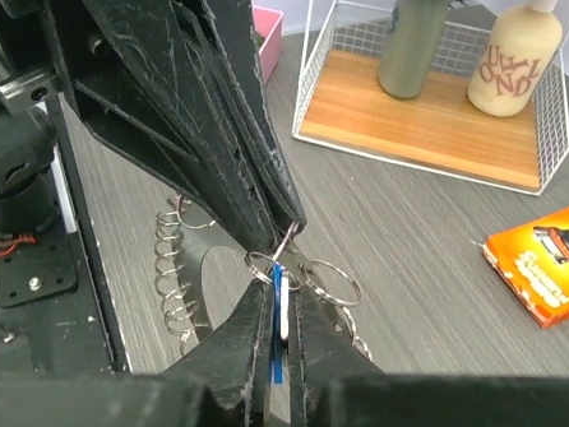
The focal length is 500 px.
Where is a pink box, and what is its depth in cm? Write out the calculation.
Location: (267, 18)
Endpoints: (267, 9), (267, 78)
Size in the image = 78 - 9 = 69 px
Actual size ≈ 8.7 cm
Distance from the camera = focal length × actual size / size in the image = 500 × 8.7 / 69 = 63.0 cm
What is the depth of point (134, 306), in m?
0.456
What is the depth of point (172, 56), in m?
0.127
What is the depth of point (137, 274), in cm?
47.6
